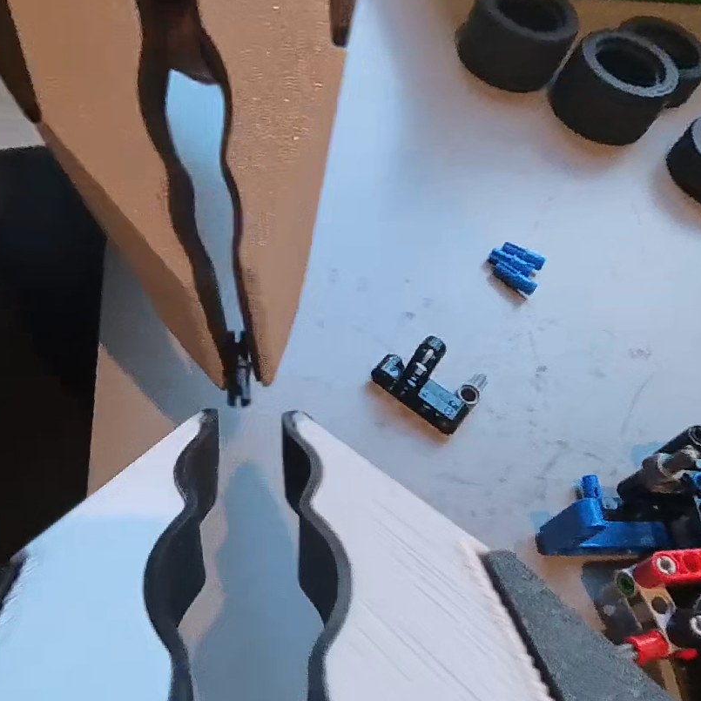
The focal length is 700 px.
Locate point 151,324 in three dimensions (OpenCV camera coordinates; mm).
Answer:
(-63, -6, 216)

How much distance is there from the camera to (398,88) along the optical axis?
320mm

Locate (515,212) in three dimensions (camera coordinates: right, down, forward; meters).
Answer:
(0.057, -0.047, 0.292)

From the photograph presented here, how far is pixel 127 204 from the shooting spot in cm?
14.2

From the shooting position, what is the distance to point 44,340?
0.295 metres

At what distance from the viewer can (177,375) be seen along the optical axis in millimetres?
207

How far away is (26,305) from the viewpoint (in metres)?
0.302

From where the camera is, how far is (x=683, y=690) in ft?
0.623

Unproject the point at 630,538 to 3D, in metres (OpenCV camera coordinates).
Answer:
(0.077, 0.056, 0.206)

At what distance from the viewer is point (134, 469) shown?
10.9cm

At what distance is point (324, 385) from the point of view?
8.65 inches

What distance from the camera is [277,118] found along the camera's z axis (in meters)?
0.143
